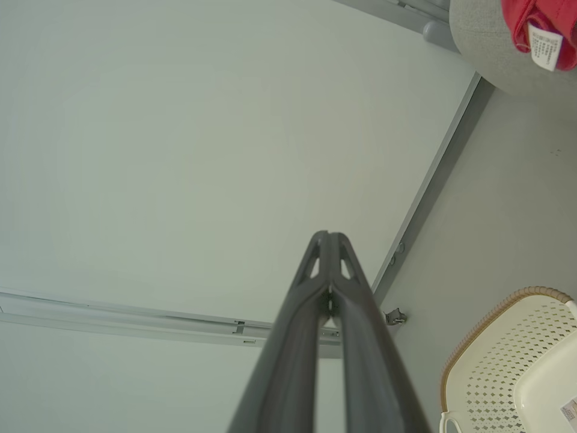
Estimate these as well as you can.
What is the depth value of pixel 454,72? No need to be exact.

63 cm

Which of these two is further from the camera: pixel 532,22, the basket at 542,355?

the basket at 542,355

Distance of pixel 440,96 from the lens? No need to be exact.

65 cm

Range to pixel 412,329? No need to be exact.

83 cm

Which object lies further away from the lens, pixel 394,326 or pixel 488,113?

pixel 394,326

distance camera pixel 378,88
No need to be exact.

65 cm

